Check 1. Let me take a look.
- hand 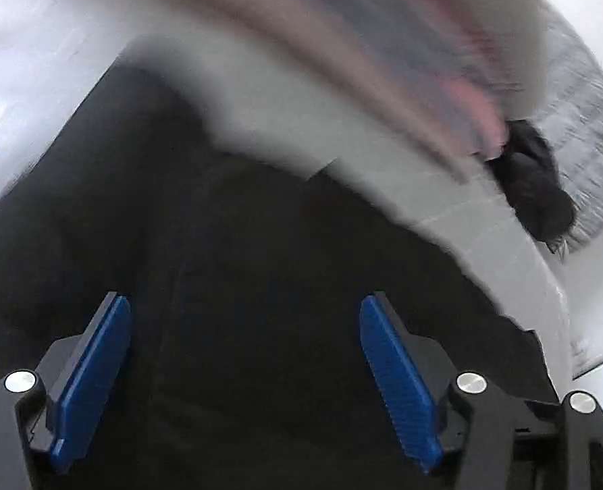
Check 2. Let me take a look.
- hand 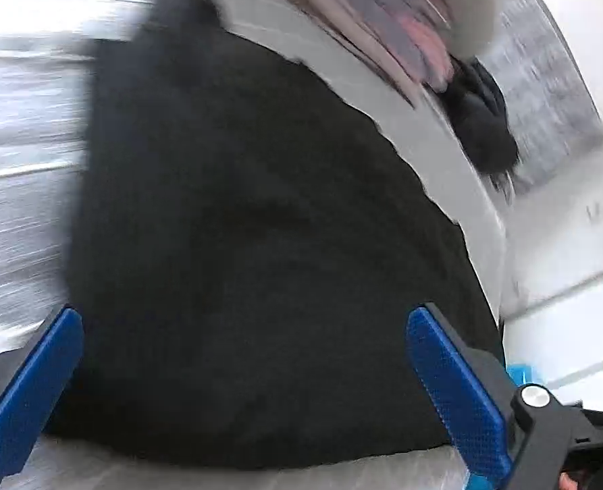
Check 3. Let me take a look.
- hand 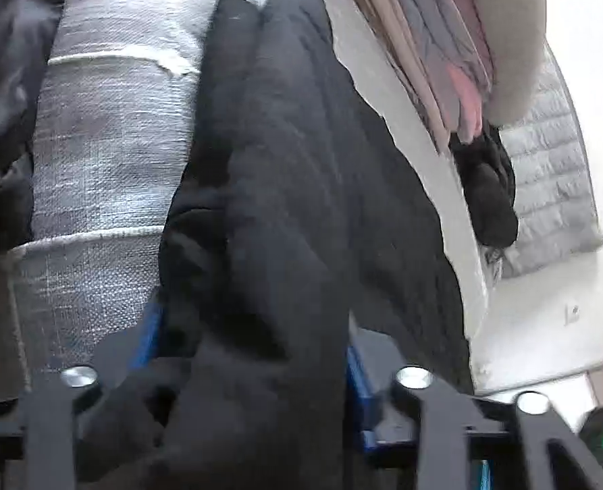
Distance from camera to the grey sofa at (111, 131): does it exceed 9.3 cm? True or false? true
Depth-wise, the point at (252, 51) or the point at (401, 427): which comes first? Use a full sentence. Between the point at (252, 51) and the point at (401, 427), the one that comes first in depth is the point at (401, 427).
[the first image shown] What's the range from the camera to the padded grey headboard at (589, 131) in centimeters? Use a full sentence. From the lens, the padded grey headboard at (589, 131) is about 145.6 cm away.
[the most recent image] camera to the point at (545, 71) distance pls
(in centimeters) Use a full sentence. The distance between the lens and the point at (545, 71) is 176.3 cm.
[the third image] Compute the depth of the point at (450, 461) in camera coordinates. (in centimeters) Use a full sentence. The range from the camera to the point at (450, 461) is 6.2 cm.
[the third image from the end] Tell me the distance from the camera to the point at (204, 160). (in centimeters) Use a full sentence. The distance from the camera to the point at (204, 160) is 21.8 cm.
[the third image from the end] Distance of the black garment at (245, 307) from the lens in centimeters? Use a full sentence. In camera coordinates, the black garment at (245, 307) has a depth of 18.7 cm.
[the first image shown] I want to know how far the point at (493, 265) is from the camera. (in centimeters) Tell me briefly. The point at (493, 265) sits 61.1 cm from the camera.
